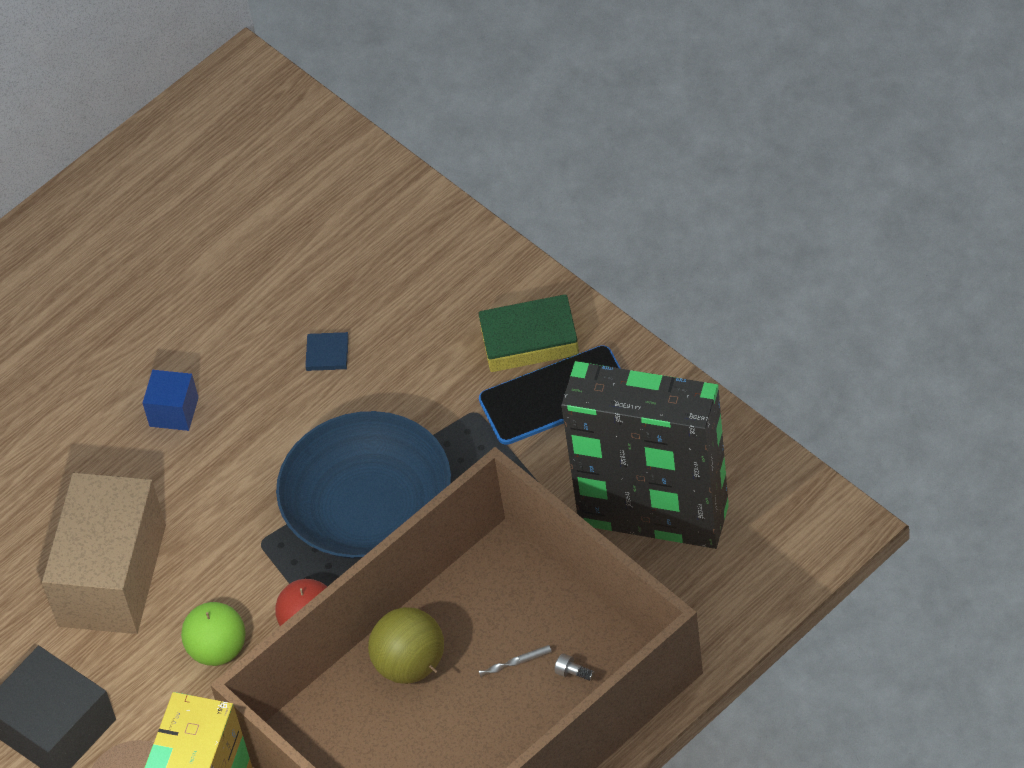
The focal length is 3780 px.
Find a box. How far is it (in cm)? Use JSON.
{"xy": [104, 553], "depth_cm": 399.0}
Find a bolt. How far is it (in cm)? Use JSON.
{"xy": [572, 668], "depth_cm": 393.4}
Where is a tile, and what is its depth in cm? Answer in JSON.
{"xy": [327, 351], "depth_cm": 421.9}
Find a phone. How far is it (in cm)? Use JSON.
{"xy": [535, 397], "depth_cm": 415.3}
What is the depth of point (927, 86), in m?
5.359
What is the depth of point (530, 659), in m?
3.959
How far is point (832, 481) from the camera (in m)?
4.064
